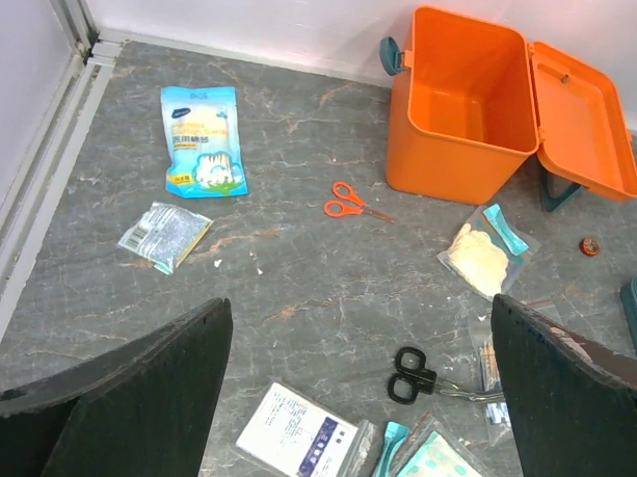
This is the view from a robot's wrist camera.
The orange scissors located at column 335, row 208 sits 56.6 cm from the camera.
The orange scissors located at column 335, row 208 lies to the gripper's left.
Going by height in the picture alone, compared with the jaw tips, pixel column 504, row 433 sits lower.
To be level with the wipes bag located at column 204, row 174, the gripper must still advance 33.0 cm.
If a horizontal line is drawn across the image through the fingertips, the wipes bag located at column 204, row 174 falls above it.
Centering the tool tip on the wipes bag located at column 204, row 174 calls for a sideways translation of 18.8 cm to the left.
